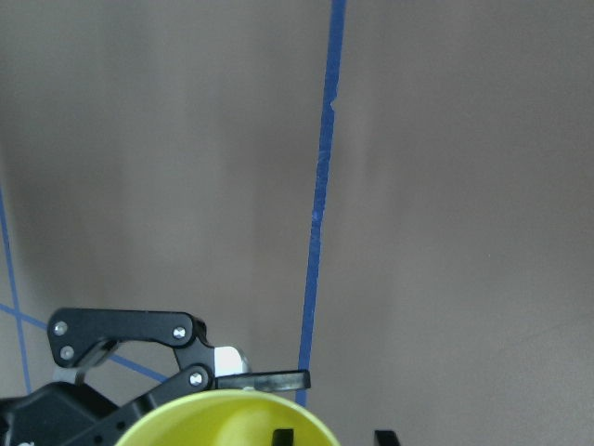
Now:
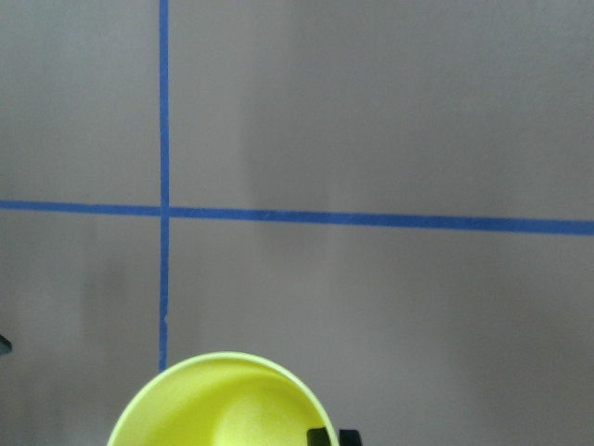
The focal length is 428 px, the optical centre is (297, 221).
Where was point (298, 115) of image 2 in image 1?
out of view
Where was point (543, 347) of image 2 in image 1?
out of view
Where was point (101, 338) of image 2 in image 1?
[275, 87]
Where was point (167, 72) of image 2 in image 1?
out of view
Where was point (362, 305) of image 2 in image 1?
out of view
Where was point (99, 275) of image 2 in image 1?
out of view
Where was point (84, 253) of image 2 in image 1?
out of view
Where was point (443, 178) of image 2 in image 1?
out of view
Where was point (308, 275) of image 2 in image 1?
out of view
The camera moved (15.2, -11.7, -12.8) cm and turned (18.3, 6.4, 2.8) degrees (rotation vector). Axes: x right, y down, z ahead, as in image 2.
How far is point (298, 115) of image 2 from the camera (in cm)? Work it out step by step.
In image 1: out of view, so can't triangulate
Depth by eye ≈ 38.3 cm
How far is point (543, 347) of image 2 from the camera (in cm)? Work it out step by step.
In image 1: out of view, so can't triangulate
Depth by eye ≈ 31.7 cm
